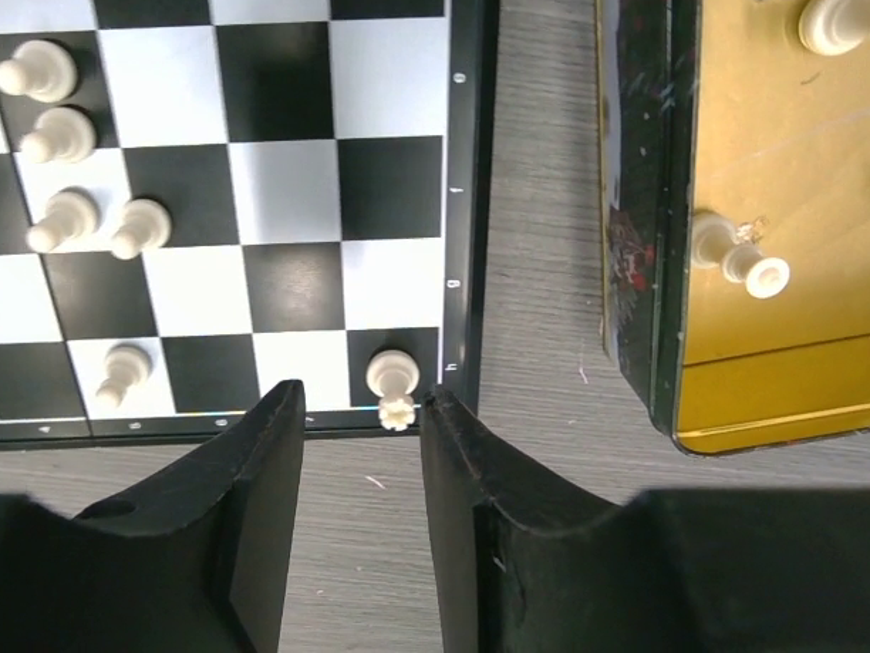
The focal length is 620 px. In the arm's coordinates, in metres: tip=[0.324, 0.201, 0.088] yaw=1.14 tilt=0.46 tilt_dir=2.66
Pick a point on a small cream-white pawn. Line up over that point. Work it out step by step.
Small cream-white pawn: at (393, 372)
Where the gripper would land: (356, 301)
Error right in the picture ~ 0.012 m
Error up in the picture ~ -0.023 m
Picture right, in the arm's axes = (cos(yaw), sin(yaw)) = (cos(1.14), sin(1.14)) = (0.418, 0.909)
Picture up, in the arm's axes = (-sin(yaw), cos(yaw)) = (-0.909, 0.418)
Move = error right * picture right + error up * picture up = 0.012 * (0.418, 0.909) + (-0.023) * (-0.909, 0.418) = (0.026, 0.001) m
Goal = tip + move = (0.324, 0.201) + (0.026, 0.001) = (0.350, 0.202) m
Length of the move = sqrt(0.026**2 + 0.001**2) = 0.026 m
Lined up already (within 0.02 m)? 0.026 >= 0.02, so no
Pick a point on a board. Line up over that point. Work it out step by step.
Board: at (283, 91)
Where the gripper would land: (356, 301)
Error right in the picture ~ -0.020 m
Error up in the picture ~ 0.066 m
Picture right, in the arm's axes = (cos(yaw), sin(yaw)) = (cos(1.14), sin(1.14)) = (0.418, 0.909)
Picture up, in the arm's axes = (-sin(yaw), cos(yaw)) = (-0.909, 0.418)
Move = error right * picture right + error up * picture up = -0.020 * (0.418, 0.909) + 0.066 * (-0.909, 0.418) = (-0.068, 0.009) m
Goal = tip + move = (0.324, 0.201) + (-0.068, 0.009) = (0.256, 0.210) m
Length of the move = sqrt((-0.068)**2 + 0.009**2) = 0.069 m
Lined up already (within 0.02 m)? 0.069 >= 0.02, so no
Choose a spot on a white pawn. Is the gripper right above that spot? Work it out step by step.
White pawn: at (37, 76)
Where the gripper would land: (356, 301)
Error right in the picture ~ -0.084 m
Error up in the picture ~ 0.071 m
Picture right, in the arm's axes = (cos(yaw), sin(yaw)) = (cos(1.14), sin(1.14)) = (0.418, 0.909)
Picture up, in the arm's axes = (-sin(yaw), cos(yaw)) = (-0.909, 0.418)
Move = error right * picture right + error up * picture up = -0.084 * (0.418, 0.909) + 0.071 * (-0.909, 0.418) = (-0.100, -0.047) m
Goal = tip + move = (0.324, 0.201) + (-0.100, -0.047) = (0.224, 0.154) m
Length of the move = sqrt((-0.100)**2 + (-0.047)**2) = 0.110 m
Lined up (within 0.02 m)? 0.110 >= 0.02, so no
